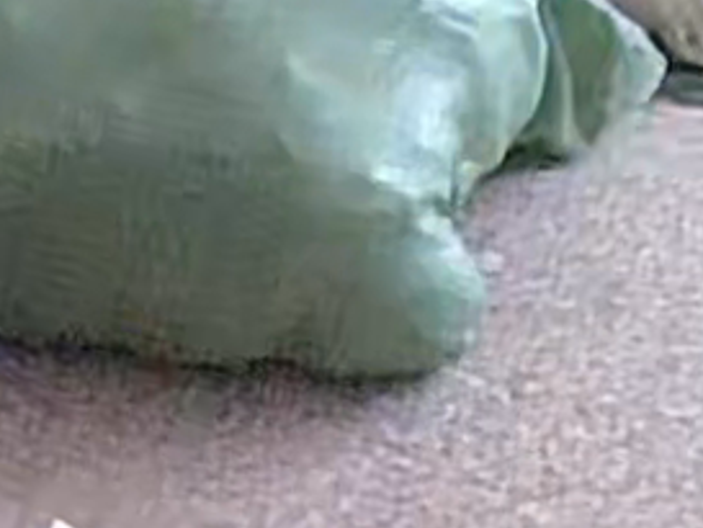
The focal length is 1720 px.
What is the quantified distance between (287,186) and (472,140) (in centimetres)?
18.6

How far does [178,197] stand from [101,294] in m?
0.113

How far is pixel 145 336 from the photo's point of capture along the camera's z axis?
4.952 feet

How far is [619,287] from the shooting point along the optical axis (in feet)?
5.398

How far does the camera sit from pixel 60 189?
4.866 ft

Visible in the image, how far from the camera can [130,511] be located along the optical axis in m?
1.429

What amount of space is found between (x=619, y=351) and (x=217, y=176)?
39.3 cm

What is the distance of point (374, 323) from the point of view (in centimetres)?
148.1

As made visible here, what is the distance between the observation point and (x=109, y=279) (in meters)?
1.501

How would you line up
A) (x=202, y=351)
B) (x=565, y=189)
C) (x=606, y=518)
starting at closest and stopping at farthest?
(x=606, y=518) → (x=202, y=351) → (x=565, y=189)

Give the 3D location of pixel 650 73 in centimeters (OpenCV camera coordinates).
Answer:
(31.5, -20.1, 185.8)

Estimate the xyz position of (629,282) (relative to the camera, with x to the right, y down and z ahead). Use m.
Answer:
(0.262, 0.017, 1.652)

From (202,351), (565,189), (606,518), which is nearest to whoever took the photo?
(606,518)

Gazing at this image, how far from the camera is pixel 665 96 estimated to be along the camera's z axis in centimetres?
194.0

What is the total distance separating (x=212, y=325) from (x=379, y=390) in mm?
158

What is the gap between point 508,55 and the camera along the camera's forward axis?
5.074ft

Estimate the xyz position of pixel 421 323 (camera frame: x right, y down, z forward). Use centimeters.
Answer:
(5.9, 5.1, 148.4)

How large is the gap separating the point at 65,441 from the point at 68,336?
0.097 metres

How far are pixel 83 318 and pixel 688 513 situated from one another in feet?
1.776

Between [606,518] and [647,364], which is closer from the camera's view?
[606,518]

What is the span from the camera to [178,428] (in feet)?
4.831

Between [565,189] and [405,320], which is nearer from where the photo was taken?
[405,320]
